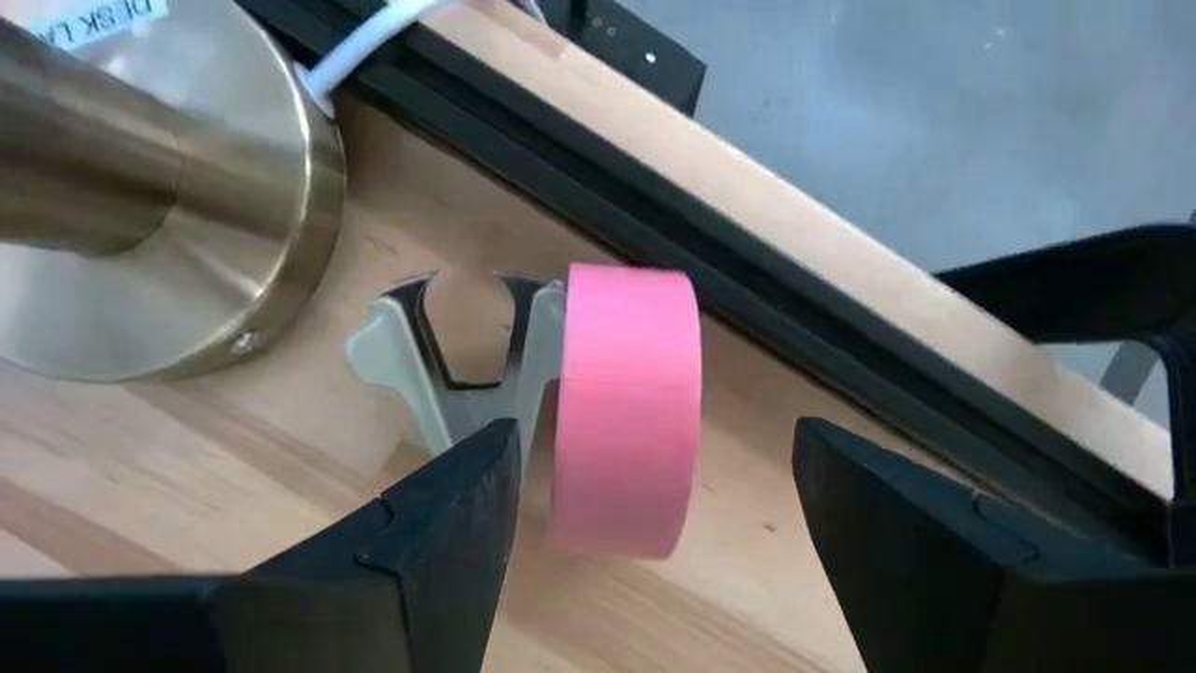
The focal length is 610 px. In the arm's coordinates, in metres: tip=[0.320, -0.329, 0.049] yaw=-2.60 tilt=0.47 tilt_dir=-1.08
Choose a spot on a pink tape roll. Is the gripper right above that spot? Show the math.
Pink tape roll: at (623, 406)
Spot straight below the gripper: (669, 439)
Offset right in the image ≈ -0.008 m
Offset up in the image ≈ 0.006 m
Image right, in the arm's axes = (cos(yaw), sin(yaw)) = (cos(-2.60), sin(-2.60)) = (-0.857, -0.516)
Image up, in the arm's axes = (-sin(yaw), cos(yaw)) = (0.516, -0.857)
Move = offset right × image right + offset up × image up = -0.008 × (-0.857, -0.516) + 0.006 × (0.516, -0.857) = (0.010, -0.001) m
Goal = tip + move = (0.320, -0.329) + (0.010, -0.001) = (0.330, -0.330) m
Distance to move = √(0.010² + (-0.001)²) = 0.010 m
Lined up (within 0.02 m)? 0.010 < 0.02, so yes
